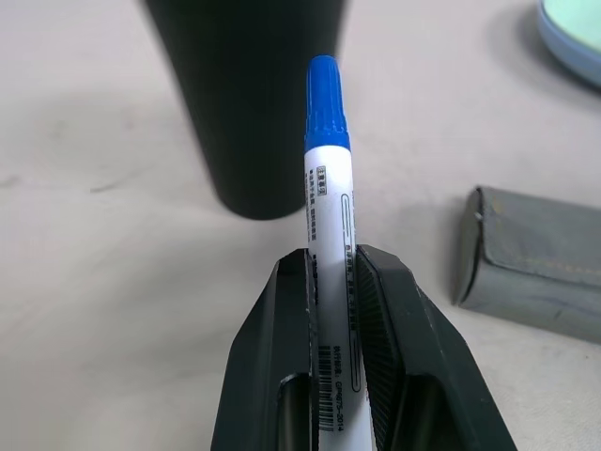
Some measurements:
**Along the viewing direction, how far away is the marker at (329, 255)?**
Roughly 9.3 cm

**Verify: the surface at (322, 194) has smaller depth from the camera than the surface at (164, 365). Reply YES or NO.**
YES

**How far is the surface at (102, 199) from me, looking through this camera?**
Roughly 19.3 cm

**Report the depth value at the surface at (393, 160).**
Roughly 21.4 cm

**does the surface at (239, 349) sit further than 5 cm away from the lens
Reply YES or NO.**
YES

**what is distance between the marker at (329, 255) and the surface at (202, 210)**
Roughly 11.3 cm

